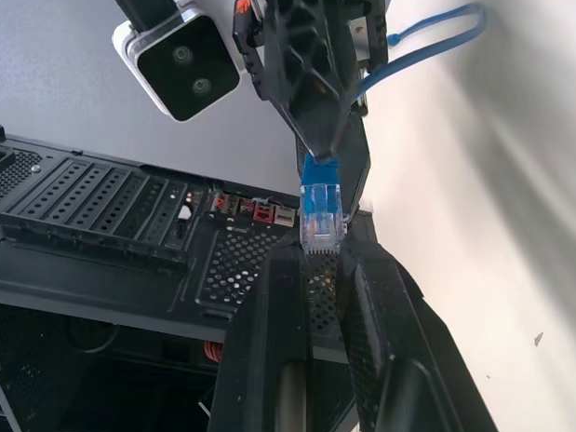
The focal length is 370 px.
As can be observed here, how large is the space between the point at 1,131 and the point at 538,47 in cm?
47.8

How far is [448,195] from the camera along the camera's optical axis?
0.258m

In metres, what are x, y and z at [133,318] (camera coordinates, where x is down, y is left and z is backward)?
(0.075, 0.113, -0.267)

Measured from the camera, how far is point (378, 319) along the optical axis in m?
0.063

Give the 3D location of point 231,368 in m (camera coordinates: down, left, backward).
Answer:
(0.025, 0.009, -0.060)

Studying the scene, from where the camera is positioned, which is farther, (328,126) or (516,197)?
(516,197)

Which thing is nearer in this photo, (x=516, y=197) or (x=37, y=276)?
(x=516, y=197)

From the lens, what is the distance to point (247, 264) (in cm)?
31.9

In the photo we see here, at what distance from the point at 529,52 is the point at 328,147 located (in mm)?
180

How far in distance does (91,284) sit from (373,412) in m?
0.266

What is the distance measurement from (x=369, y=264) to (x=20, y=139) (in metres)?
0.454

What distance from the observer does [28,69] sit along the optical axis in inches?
33.00

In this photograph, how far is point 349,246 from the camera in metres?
0.081

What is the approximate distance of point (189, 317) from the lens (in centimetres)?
27.0

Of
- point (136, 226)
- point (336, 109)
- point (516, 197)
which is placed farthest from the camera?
point (136, 226)

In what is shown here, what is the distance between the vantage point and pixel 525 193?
0.608 feet

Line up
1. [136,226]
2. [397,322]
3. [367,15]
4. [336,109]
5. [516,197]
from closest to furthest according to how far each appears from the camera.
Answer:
[397,322] → [336,109] → [367,15] → [516,197] → [136,226]

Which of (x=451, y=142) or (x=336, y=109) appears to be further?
(x=451, y=142)

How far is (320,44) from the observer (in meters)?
0.087

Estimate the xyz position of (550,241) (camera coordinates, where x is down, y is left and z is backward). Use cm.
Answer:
(1.2, -11.9, -16.4)

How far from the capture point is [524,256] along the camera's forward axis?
0.585ft

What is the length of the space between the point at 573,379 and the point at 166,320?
0.237 m

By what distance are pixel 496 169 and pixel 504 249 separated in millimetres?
49
